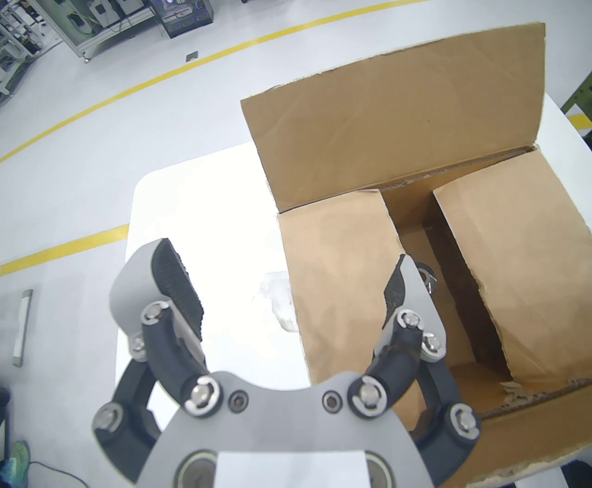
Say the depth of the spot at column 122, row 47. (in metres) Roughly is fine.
2.18 m.

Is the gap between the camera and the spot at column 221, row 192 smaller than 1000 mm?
Yes.

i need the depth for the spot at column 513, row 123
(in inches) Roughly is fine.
8 in.

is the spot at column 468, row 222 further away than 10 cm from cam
Yes.

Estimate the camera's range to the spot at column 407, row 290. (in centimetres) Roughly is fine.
10 cm.

